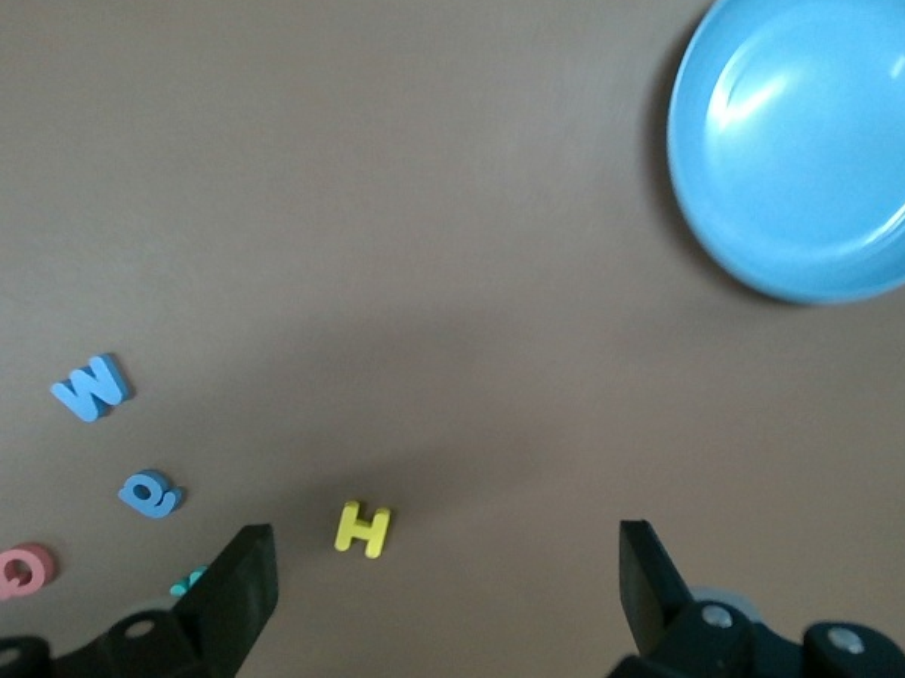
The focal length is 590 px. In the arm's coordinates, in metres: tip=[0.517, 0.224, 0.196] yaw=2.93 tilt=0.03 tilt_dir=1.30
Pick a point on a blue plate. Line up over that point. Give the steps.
Blue plate: pixel (818, 118)
Spot straight below the gripper: (466, 367)
Gap right in the picture ≈ 0.208 m
Gap up in the picture ≈ 0.149 m
Picture right, in the arm's axes = (cos(yaw), sin(yaw)) = (cos(2.93), sin(2.93)) = (-0.978, 0.210)
Picture up, in the arm's axes = (-sin(yaw), cos(yaw)) = (-0.210, -0.978)
Move = gap right · picture right + gap up · picture up = 0.208 · (-0.978, 0.210) + 0.149 · (-0.210, -0.978) = (-0.235, -0.102) m
Goal = tip + move = (0.517, 0.224) + (-0.235, -0.102) = (0.282, 0.122) m
Length of the move = √((-0.235)² + (-0.102)²) = 0.256 m
Lined up already (within 0.02 m)? 0.256 ≥ 0.02, so no
